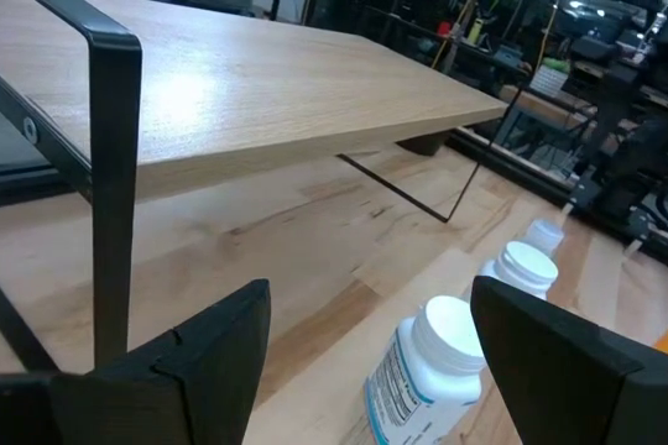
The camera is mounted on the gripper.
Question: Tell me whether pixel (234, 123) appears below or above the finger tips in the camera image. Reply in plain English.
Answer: In the camera image, pixel (234, 123) is above the finger tips.

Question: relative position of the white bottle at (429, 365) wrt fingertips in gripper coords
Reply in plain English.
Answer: You'd move 36 millimetres right, 74 millimetres down and 63 millimetres forward.

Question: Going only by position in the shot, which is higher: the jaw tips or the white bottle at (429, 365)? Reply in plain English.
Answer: In the shot, the jaw tips appear higher than the white bottle at (429, 365).

